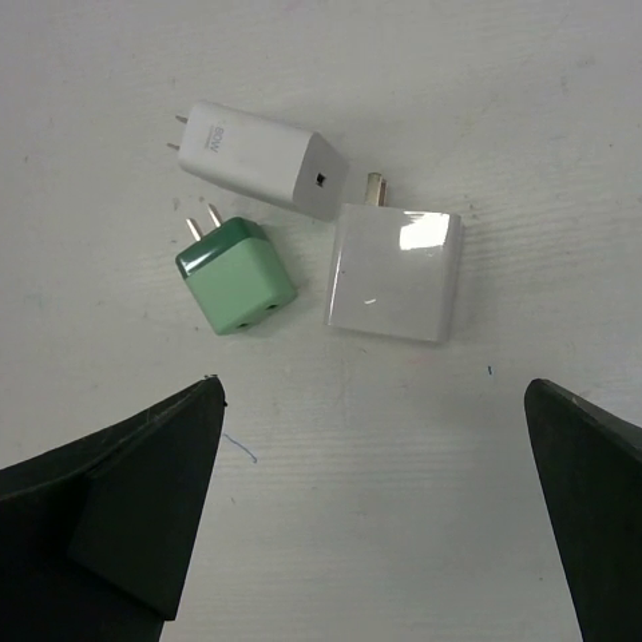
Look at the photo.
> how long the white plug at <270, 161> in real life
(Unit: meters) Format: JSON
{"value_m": 0.073}
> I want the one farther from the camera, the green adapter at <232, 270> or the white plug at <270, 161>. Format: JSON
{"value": "green adapter"}
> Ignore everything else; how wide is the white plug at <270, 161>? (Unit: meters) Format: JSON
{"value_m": 0.032}
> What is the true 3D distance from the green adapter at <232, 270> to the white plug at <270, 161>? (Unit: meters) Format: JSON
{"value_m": 0.059}
